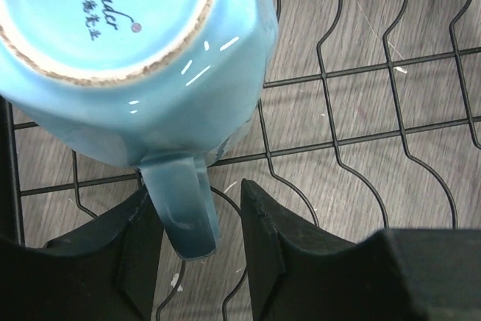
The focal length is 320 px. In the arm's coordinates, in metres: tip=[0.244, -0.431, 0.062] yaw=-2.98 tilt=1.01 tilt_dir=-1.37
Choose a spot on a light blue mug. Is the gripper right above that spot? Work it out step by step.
Light blue mug: pixel (126, 50)
Spot straight below the gripper: (201, 184)
Error right in the picture ≈ -0.007 m
Error up in the picture ≈ 0.025 m
Picture right, in the arm's axes = (cos(yaw), sin(yaw)) = (cos(-2.98), sin(-2.98)) = (-0.987, -0.161)
Picture up, in the arm's axes = (-sin(yaw), cos(yaw)) = (0.161, -0.987)
Move = error right × picture right + error up × picture up = -0.007 × (-0.987, -0.161) + 0.025 × (0.161, -0.987) = (0.011, -0.024) m
New position = tip + move = (0.244, -0.431) + (0.011, -0.024) = (0.255, -0.455) m
Distance to move = √(0.011² + (-0.024)²) = 0.026 m
Lined up (within 0.02 m)? 0.026 ≥ 0.02, so no
